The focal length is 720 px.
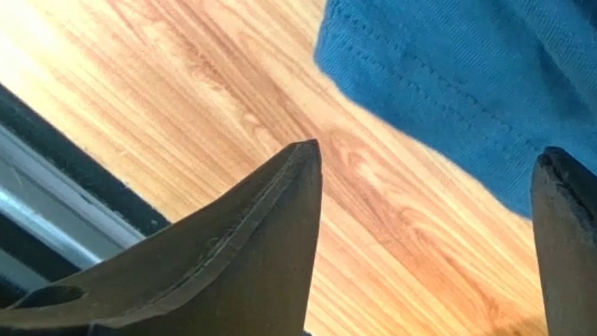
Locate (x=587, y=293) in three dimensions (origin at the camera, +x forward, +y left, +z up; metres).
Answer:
(0.094, -0.039, -0.017)

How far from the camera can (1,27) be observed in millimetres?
211

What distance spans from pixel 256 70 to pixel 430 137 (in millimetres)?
52

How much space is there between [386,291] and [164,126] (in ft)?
0.33

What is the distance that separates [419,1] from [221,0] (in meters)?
0.05

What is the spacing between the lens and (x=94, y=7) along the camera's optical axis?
0.20 metres

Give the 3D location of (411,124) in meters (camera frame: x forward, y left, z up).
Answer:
(0.187, -0.030, 0.011)

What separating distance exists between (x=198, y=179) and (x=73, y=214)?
6.5 centimetres

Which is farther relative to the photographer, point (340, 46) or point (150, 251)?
point (340, 46)

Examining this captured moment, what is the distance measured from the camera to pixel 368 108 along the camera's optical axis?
0.19 metres

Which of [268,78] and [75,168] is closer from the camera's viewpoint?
[268,78]

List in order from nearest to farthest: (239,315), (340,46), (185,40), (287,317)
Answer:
(239,315)
(287,317)
(340,46)
(185,40)

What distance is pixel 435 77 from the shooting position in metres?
0.18

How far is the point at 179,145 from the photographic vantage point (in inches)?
9.15

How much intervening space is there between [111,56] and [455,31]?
9.9 cm

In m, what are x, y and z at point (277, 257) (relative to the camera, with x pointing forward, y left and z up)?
(0.116, 0.003, -0.014)

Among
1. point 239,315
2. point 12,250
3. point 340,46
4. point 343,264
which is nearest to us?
point 239,315

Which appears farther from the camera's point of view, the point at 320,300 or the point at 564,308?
the point at 320,300

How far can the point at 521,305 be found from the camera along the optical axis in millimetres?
259

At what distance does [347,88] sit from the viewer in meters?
0.18

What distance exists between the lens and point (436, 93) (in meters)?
0.18

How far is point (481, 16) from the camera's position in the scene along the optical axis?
16.3 cm
